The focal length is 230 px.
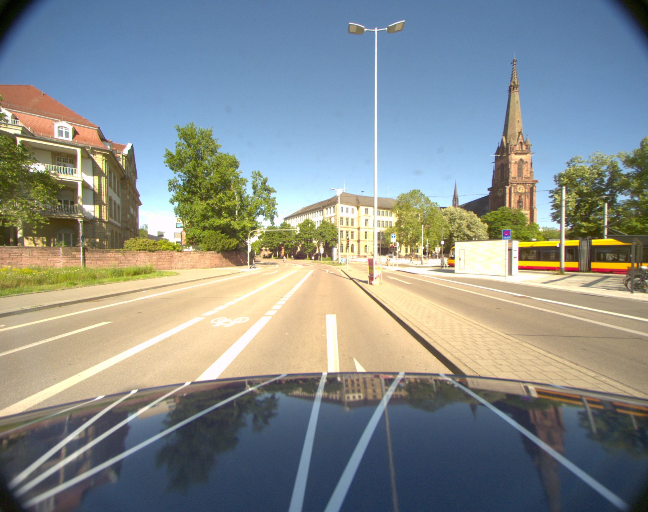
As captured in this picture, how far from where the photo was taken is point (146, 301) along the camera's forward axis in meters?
9.24

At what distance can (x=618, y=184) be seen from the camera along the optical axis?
120 feet

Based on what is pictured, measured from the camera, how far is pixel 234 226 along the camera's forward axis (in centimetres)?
3064

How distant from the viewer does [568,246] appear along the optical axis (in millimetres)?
22358

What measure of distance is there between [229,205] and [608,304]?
34.3 meters

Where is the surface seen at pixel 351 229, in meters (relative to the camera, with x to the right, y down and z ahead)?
(9.00, -9.94, 79.38)

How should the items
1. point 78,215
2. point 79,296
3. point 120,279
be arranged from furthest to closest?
point 78,215, point 120,279, point 79,296

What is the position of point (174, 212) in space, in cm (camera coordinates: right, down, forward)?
(-2277, -703, 3445)

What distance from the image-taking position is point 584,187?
4029 cm

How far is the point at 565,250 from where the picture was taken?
2246 cm

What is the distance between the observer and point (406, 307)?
6.63 meters

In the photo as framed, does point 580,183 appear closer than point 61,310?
No

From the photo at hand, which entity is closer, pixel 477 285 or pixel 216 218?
pixel 477 285

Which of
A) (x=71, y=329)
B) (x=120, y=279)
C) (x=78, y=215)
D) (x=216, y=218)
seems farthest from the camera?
(x=216, y=218)

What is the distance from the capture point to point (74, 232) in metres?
28.7

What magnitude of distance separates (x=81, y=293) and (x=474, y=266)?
2510cm

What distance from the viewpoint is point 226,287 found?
43.3ft

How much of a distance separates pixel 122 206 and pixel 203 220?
1998 cm

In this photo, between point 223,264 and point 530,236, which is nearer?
point 223,264

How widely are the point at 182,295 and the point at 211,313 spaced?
15.6ft

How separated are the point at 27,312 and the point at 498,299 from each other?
1628 centimetres

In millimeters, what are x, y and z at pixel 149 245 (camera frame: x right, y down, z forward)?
(-18458, -1384, 23932)

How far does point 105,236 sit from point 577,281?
4830 cm
